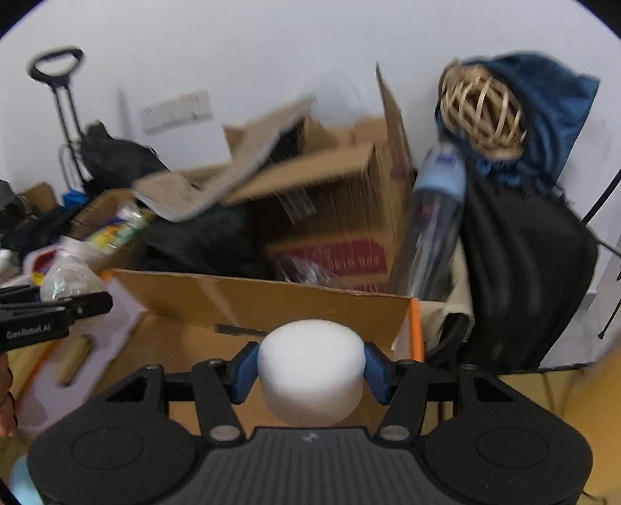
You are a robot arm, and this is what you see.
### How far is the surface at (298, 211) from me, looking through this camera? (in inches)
It's about 15 inches away.

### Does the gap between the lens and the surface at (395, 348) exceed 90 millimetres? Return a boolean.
True

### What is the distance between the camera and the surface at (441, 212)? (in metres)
It's about 0.31 metres away.

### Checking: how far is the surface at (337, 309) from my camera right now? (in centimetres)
About 23 centimetres.

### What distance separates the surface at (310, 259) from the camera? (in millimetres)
381 millimetres from the camera.

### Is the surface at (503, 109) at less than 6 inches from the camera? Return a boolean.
False

